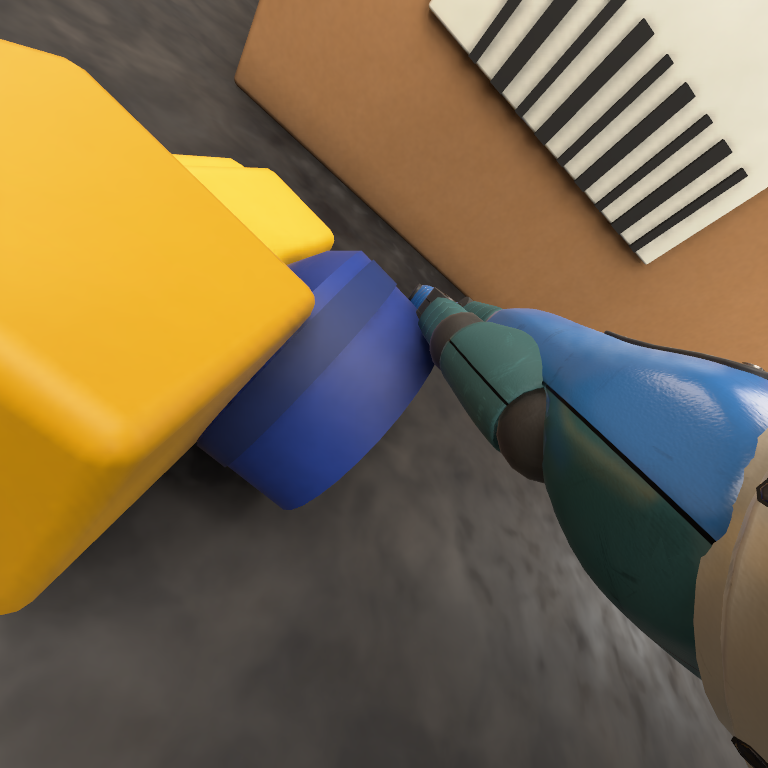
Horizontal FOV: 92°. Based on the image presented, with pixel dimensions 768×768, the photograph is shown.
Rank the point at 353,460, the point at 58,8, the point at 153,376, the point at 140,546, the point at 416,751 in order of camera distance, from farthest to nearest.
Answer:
the point at 58,8 > the point at 416,751 > the point at 140,546 > the point at 353,460 > the point at 153,376

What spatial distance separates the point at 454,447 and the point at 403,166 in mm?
282

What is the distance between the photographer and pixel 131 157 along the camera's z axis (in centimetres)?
8.8

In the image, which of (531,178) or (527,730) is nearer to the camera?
(527,730)

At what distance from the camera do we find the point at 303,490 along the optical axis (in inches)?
5.28

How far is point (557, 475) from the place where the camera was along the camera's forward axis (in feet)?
0.229

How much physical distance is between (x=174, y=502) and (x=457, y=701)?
0.594ft

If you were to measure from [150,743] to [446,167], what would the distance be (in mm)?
434

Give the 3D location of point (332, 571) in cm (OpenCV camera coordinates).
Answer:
(-2.7, 9.7, 19.1)

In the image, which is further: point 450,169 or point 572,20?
point 450,169

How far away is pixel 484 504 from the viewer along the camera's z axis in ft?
0.950

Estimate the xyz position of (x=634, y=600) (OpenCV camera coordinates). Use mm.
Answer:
(38, 33, 56)

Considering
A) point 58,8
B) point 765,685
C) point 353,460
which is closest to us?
point 765,685

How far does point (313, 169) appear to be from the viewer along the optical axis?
0.377 metres

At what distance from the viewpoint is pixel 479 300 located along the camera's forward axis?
44.9cm

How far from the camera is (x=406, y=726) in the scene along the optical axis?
0.582 feet

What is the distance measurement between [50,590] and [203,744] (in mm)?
77

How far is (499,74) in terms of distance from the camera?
0.299 m

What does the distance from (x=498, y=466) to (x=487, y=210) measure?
0.842 ft

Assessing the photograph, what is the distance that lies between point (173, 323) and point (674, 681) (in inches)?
19.19

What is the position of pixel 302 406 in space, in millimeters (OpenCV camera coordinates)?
(-27, 7, 121)

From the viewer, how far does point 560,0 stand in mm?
264

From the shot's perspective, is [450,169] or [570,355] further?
[450,169]
